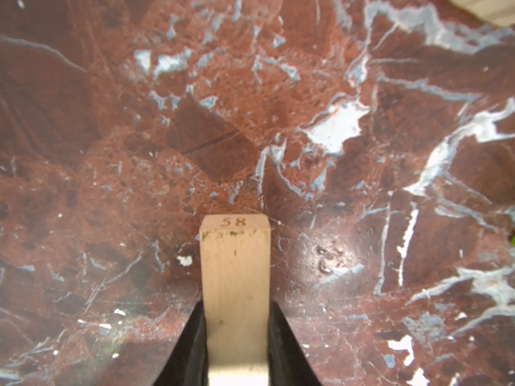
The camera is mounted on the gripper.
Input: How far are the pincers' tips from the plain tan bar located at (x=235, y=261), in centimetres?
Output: about 3.3cm
